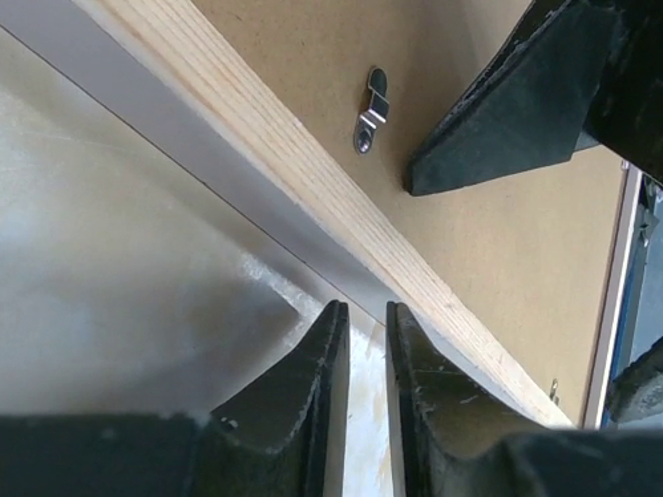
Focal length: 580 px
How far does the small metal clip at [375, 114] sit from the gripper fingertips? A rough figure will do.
Right now, the small metal clip at [375, 114] is 5 cm from the gripper tips.
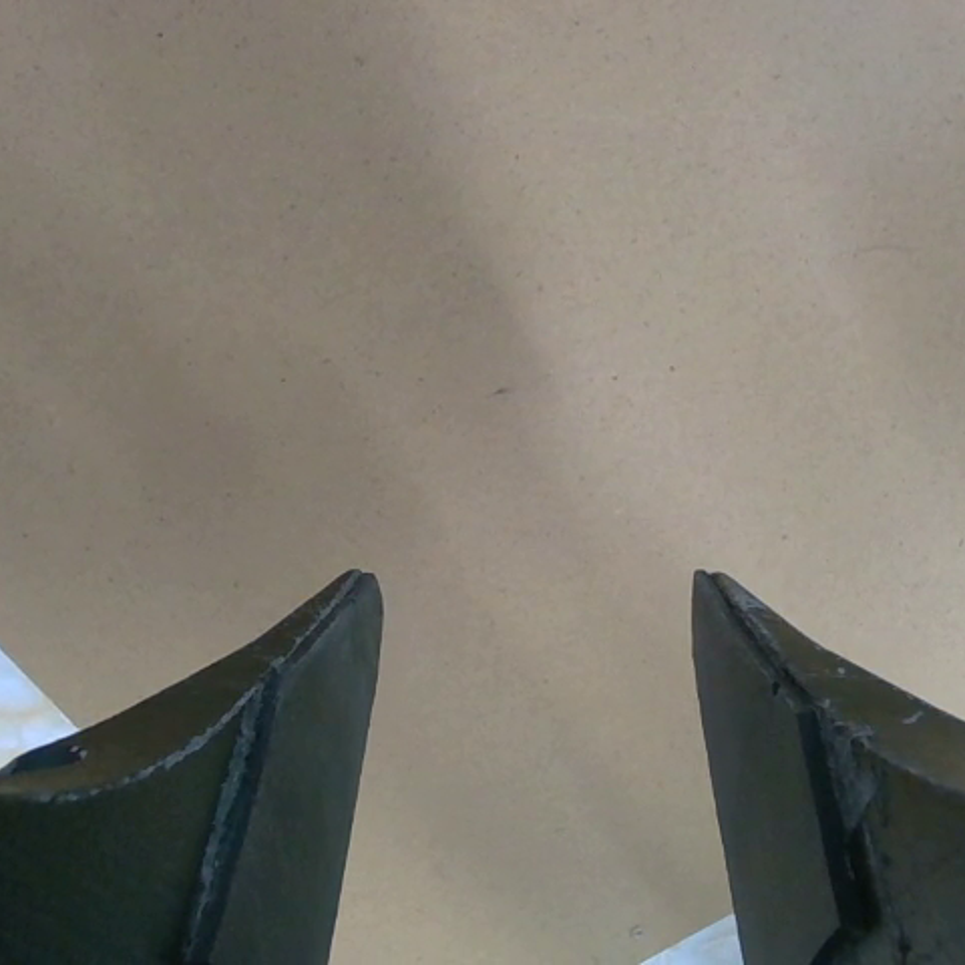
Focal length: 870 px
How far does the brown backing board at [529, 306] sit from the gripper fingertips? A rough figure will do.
Right now, the brown backing board at [529, 306] is 10 cm from the gripper tips.
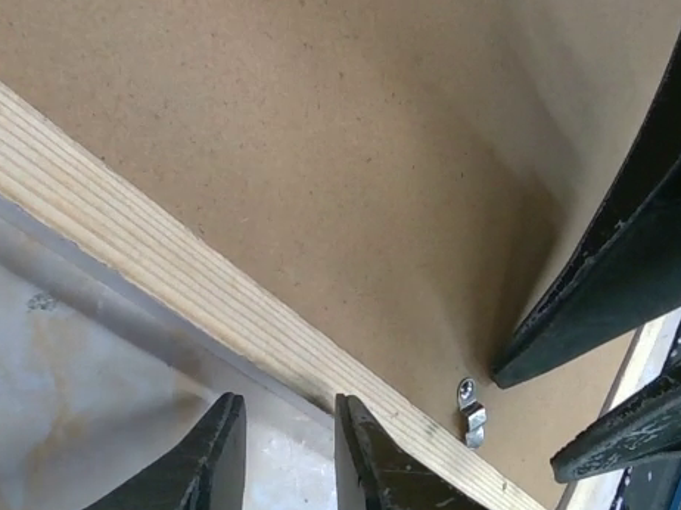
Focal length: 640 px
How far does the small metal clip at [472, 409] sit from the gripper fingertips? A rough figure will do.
Right now, the small metal clip at [472, 409] is 7 cm from the gripper tips.
